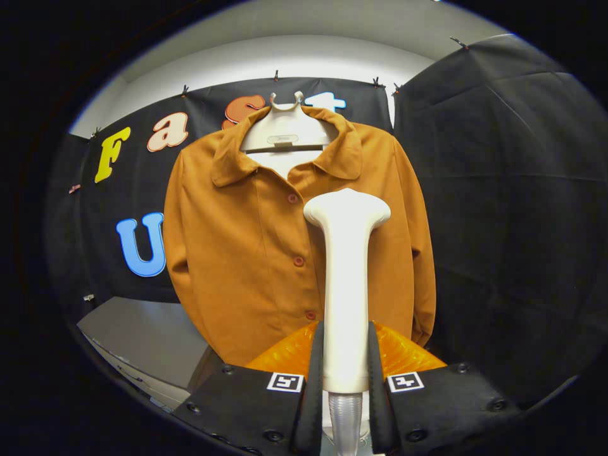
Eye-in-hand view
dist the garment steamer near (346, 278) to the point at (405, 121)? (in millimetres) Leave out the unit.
1080
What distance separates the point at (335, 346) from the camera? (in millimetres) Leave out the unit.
102
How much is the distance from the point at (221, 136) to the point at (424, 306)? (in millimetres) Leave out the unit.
496
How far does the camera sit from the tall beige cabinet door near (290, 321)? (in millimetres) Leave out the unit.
can't see any tall beige cabinet door
